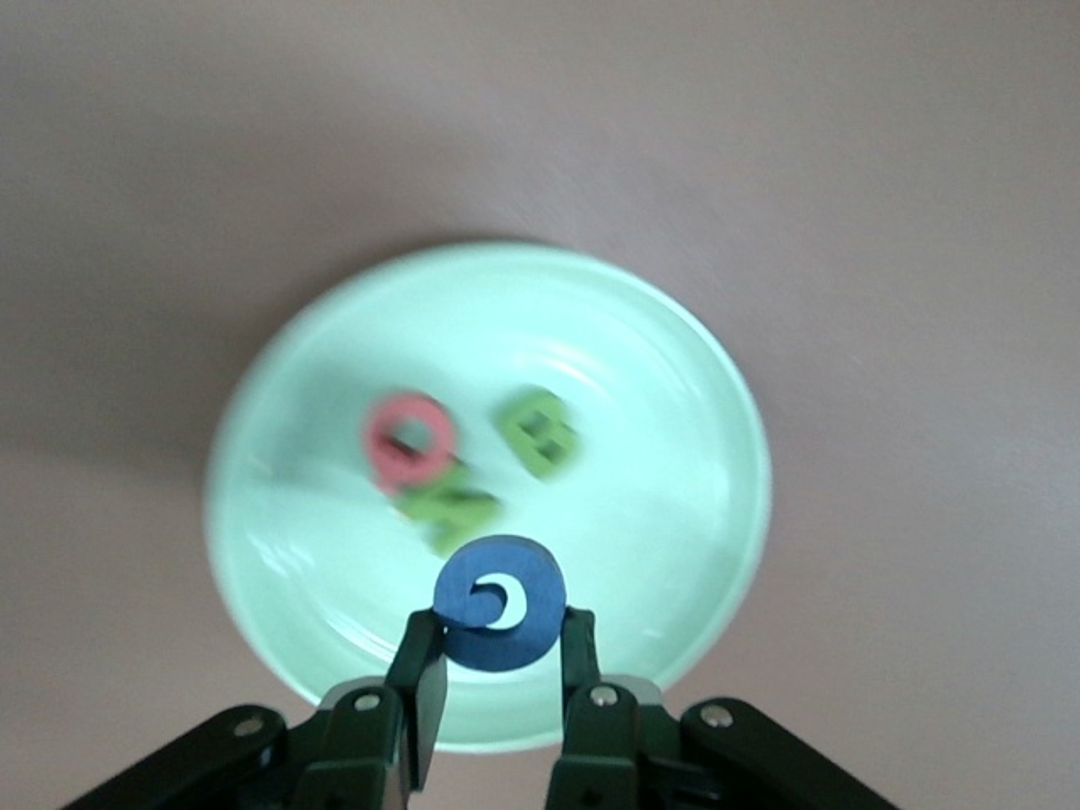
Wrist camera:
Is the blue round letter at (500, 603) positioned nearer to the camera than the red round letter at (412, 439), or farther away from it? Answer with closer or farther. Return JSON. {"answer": "closer"}
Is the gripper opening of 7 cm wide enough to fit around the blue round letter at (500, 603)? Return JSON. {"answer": true}
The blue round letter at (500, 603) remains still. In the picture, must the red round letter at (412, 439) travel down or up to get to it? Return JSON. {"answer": "down"}
